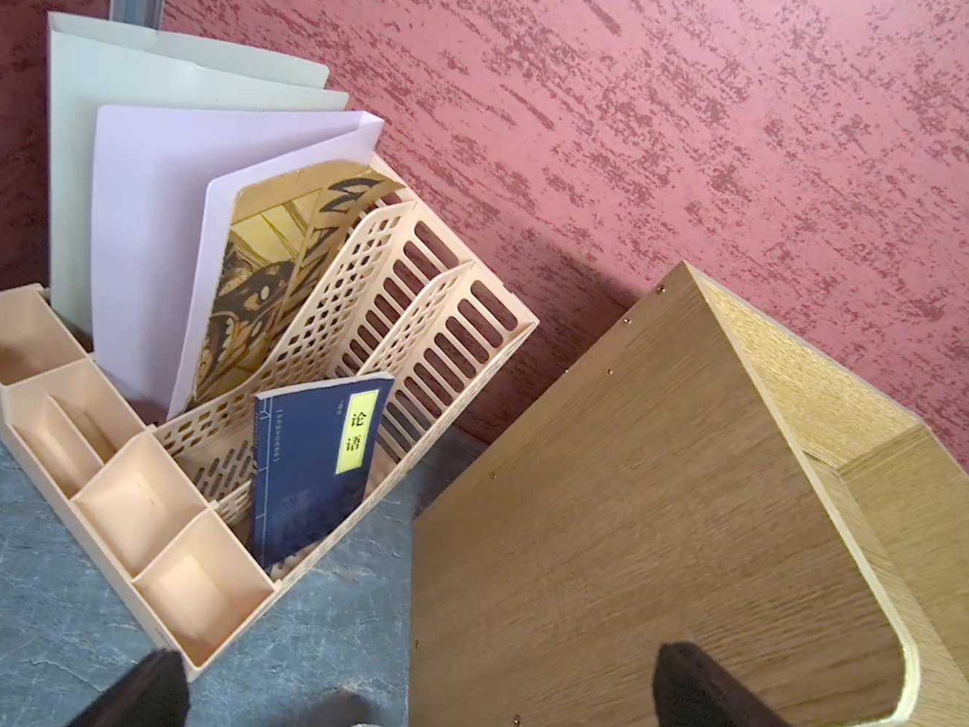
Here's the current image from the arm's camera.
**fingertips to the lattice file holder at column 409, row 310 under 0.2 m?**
No.

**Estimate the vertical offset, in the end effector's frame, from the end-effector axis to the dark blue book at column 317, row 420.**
Down 0.133 m.

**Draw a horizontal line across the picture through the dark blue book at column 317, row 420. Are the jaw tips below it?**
Yes.

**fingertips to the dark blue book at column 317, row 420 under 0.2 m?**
No.

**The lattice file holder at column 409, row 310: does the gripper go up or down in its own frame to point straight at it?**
Down.

